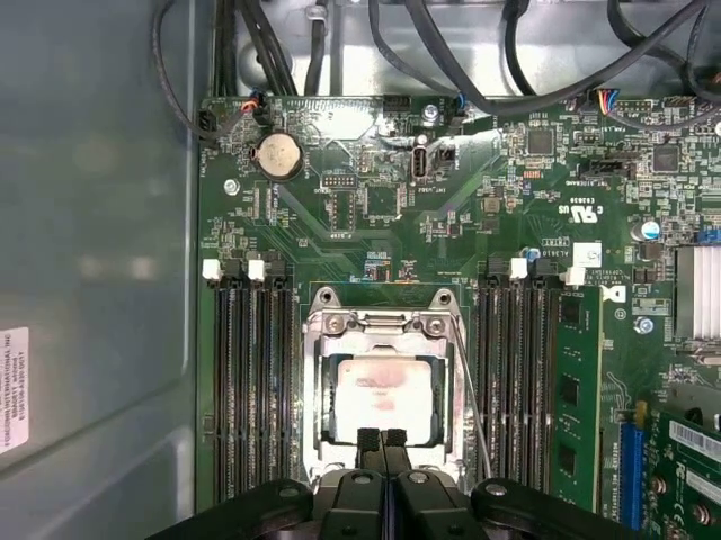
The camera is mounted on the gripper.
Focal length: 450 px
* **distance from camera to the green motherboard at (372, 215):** 21 centimeters
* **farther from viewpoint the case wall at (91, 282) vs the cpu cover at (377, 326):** The cpu cover
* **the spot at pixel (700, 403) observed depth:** 17 centimeters
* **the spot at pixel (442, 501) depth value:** 10 centimeters
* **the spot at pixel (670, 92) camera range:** 22 centimeters
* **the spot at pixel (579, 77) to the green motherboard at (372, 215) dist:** 13 centimeters
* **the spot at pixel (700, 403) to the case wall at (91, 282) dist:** 22 centimeters
